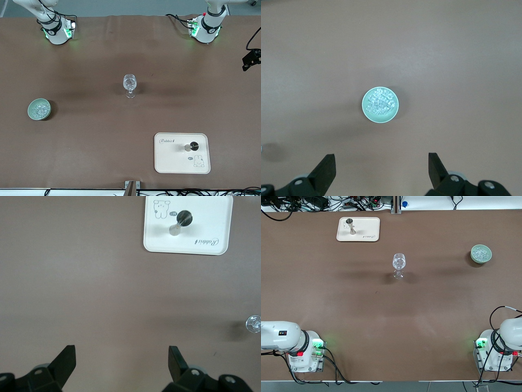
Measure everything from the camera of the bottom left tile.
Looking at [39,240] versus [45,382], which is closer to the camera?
[45,382]

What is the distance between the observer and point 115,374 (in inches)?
25.26

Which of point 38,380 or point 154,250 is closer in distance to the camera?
point 38,380

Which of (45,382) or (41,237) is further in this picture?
(41,237)

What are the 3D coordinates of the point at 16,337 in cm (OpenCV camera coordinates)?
(-46.4, 16.8, 63.0)

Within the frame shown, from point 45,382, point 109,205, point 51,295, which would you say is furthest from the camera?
point 51,295

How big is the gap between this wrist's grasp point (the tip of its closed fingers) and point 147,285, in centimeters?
45.3

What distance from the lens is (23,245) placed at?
0.590 metres

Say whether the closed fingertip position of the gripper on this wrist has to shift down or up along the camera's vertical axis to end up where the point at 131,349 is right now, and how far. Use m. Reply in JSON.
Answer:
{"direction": "down", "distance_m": 0.151}

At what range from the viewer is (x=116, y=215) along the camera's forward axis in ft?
1.885

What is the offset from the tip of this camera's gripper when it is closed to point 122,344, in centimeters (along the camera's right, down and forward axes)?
(-2.8, 12.9, 46.3)

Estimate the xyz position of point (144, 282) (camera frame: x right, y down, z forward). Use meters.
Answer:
(0.047, -0.051, 0.600)

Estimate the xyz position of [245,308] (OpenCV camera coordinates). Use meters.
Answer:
(0.438, 0.047, 0.603)

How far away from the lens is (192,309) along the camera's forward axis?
1.992ft

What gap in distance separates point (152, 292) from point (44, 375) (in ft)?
1.717

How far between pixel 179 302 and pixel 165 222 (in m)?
0.299

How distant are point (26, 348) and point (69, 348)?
0.641m

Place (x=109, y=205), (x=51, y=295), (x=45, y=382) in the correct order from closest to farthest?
1. (x=45, y=382)
2. (x=109, y=205)
3. (x=51, y=295)

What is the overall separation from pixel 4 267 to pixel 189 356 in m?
0.800

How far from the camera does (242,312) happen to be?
1.985ft

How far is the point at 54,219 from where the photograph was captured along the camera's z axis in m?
0.578

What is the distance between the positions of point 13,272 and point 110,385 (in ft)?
1.931

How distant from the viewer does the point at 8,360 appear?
0.641 m

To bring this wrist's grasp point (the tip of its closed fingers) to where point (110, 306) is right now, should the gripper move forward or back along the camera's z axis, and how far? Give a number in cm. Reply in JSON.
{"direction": "forward", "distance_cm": 44.7}

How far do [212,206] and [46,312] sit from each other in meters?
0.739

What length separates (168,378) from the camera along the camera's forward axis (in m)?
0.639

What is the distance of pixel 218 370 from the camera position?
631 millimetres
